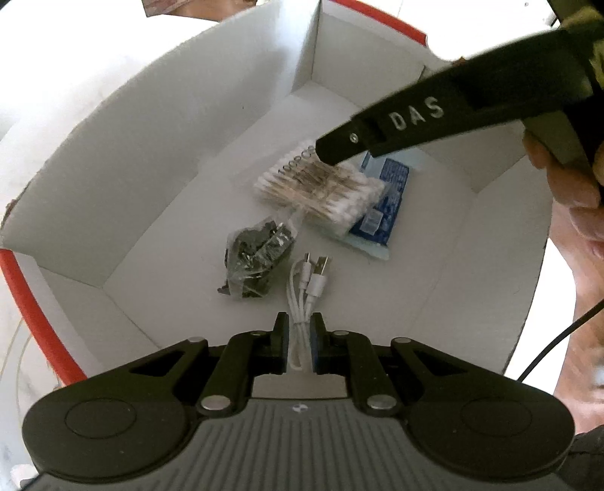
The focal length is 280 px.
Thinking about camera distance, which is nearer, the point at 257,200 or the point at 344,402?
the point at 344,402

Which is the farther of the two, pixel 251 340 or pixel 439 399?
pixel 251 340

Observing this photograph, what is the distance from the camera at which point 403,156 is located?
0.789 ft

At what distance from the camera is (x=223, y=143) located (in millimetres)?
221

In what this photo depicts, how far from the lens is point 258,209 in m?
0.211

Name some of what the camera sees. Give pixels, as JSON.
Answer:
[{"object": "folded white USB cable", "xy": [310, 280]}, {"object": "white cardboard box", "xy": [151, 151]}, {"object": "blue packet", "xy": [385, 196]}]

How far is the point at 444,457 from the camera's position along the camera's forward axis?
38 mm

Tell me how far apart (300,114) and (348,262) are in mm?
145

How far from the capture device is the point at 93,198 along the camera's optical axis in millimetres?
142

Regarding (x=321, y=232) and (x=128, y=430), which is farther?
(x=321, y=232)

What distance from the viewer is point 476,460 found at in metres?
0.035

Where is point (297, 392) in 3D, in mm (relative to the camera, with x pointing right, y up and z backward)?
(-2, -92, -173)

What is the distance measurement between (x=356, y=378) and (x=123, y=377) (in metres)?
0.065

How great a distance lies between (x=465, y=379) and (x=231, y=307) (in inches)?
6.24

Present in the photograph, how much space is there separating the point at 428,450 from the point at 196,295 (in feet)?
0.592

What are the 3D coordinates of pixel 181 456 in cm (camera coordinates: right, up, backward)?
(-2.3, -3.9, -4.0)

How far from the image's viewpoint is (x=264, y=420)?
54 mm

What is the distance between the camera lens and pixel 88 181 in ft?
0.431
